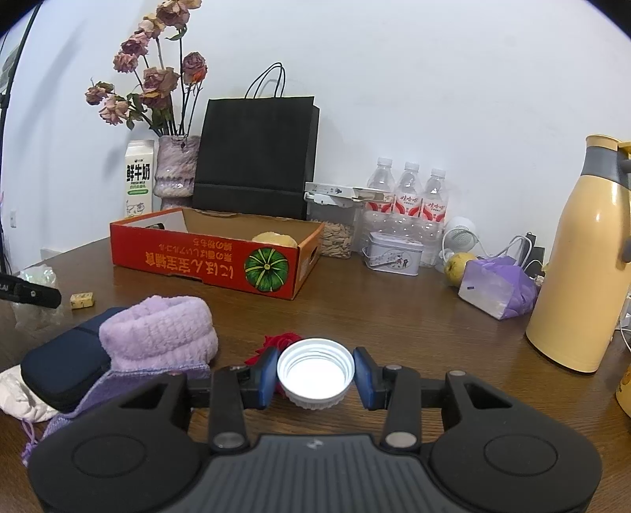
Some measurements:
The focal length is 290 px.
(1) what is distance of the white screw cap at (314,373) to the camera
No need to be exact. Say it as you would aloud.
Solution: Thirteen centimetres
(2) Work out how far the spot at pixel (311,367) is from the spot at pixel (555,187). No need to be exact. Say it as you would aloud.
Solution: Eighty-one centimetres
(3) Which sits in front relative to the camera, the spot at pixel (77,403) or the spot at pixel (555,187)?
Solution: The spot at pixel (77,403)
